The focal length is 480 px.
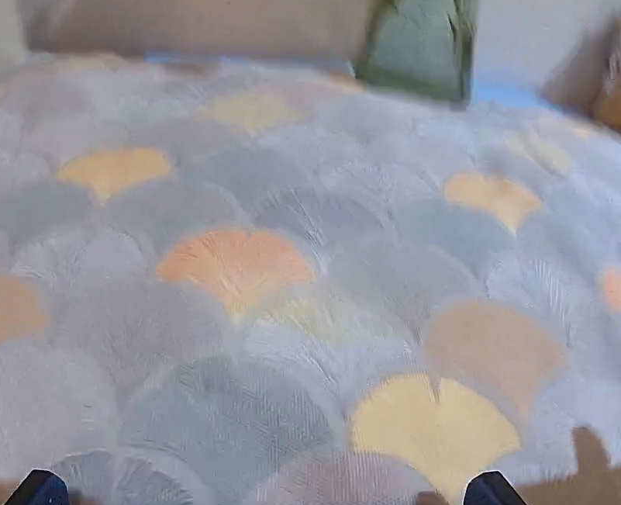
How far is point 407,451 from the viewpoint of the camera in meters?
0.125

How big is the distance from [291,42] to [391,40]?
0.318ft

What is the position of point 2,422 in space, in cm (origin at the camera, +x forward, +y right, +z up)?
(11.2, -9.0, -4.7)

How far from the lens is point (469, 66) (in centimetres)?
34.2

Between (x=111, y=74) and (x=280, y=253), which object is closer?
(x=280, y=253)

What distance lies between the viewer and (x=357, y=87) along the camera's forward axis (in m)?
0.327

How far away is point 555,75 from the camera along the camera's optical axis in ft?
1.331

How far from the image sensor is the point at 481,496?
0.097 m

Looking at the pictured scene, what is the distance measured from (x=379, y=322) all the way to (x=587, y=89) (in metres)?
0.413

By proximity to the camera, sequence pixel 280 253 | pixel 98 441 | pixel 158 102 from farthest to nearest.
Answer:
1. pixel 158 102
2. pixel 280 253
3. pixel 98 441

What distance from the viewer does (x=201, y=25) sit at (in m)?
0.363

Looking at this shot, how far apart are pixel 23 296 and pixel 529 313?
192mm

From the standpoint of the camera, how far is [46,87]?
0.266 metres

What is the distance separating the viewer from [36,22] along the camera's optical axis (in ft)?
1.086

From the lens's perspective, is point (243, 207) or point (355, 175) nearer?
point (243, 207)

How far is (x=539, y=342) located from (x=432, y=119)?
180 mm

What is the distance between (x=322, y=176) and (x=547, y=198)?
0.130m

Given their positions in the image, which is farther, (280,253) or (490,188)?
(490,188)

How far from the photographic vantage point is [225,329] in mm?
150

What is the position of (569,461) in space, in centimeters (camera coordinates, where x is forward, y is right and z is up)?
(12.8, 8.6, -6.3)

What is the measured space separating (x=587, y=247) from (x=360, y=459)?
17.4cm

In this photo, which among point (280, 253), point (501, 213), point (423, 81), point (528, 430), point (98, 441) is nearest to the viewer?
point (98, 441)

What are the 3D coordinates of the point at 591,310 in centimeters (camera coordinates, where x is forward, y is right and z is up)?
(18.4, 12.5, -2.0)
